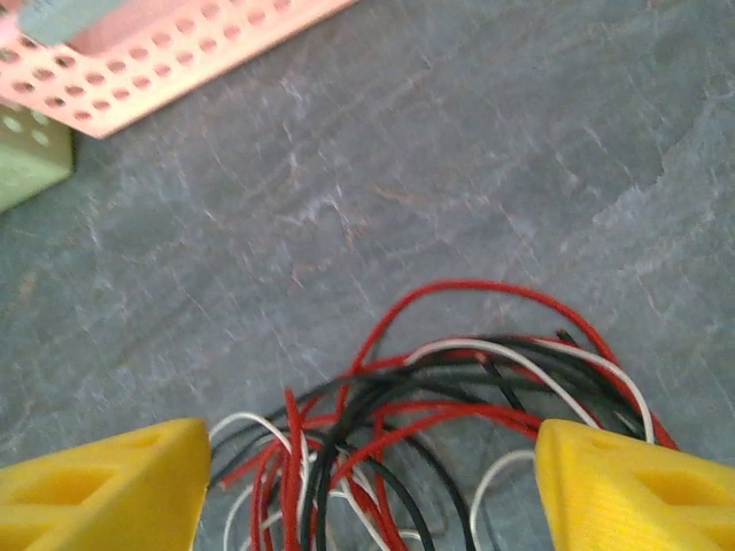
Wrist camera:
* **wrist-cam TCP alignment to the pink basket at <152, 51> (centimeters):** left 10.8 and up 7.4
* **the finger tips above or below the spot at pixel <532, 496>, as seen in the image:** above
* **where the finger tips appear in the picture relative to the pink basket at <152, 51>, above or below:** below
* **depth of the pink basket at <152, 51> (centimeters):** 21.7
